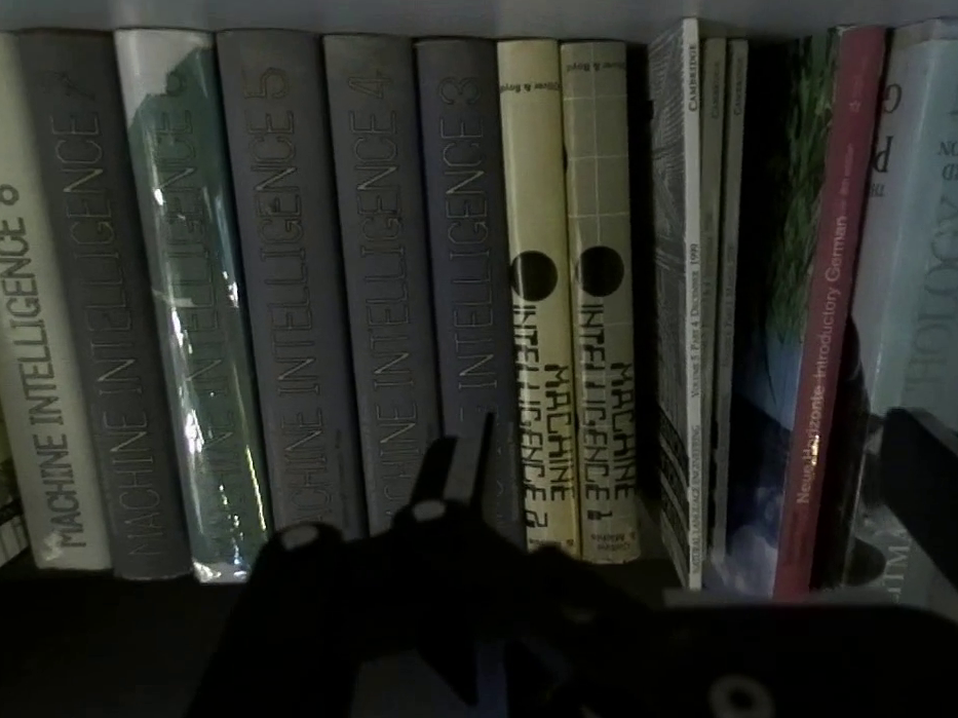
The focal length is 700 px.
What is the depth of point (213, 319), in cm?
31.8
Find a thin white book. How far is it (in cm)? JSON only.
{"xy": [674, 51], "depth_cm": 26.6}
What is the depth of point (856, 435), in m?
0.290
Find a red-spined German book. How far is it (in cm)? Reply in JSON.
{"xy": [852, 62], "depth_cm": 26.2}
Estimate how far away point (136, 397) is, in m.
0.329
